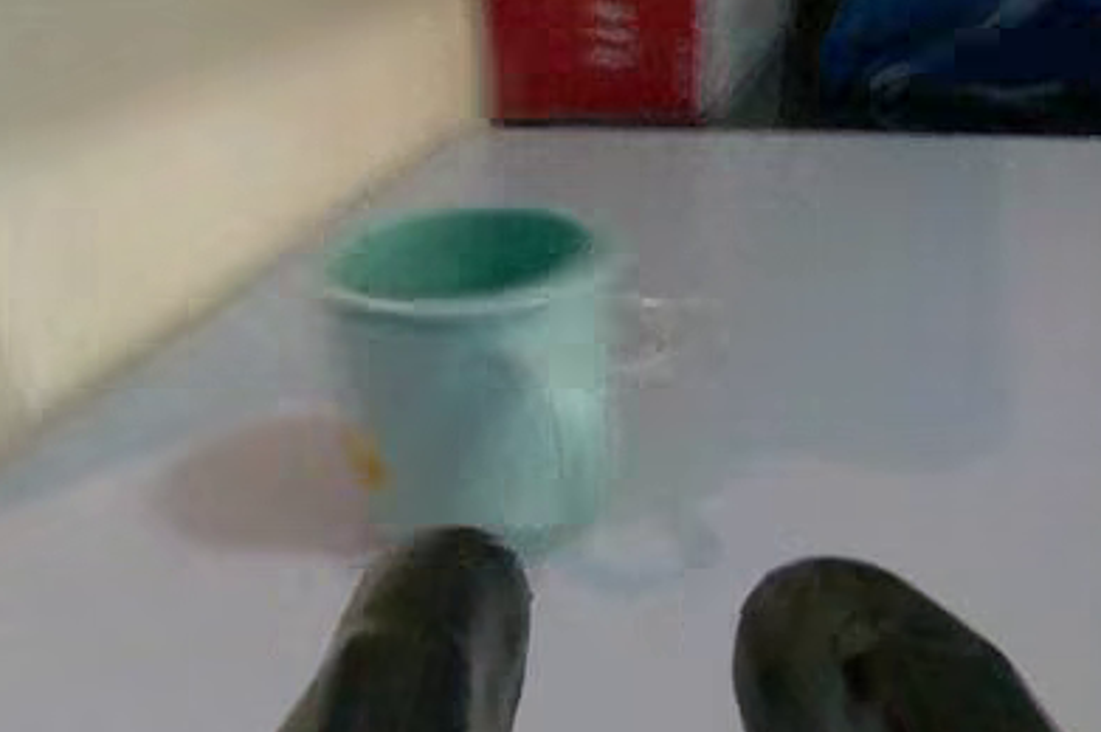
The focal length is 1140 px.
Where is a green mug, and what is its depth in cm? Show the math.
Pixel: (471, 356)
Opposite edges: (342, 381), (612, 381)
Span in pixels = 612 - 342 = 270 px
Actual span ≈ 7.3 cm
Distance from the camera = focal length × actual span / span in pixels = 1140 × 7.3 / 270 = 30.8 cm
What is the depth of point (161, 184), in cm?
46.5
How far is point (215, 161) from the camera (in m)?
0.50
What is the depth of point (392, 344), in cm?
28.7
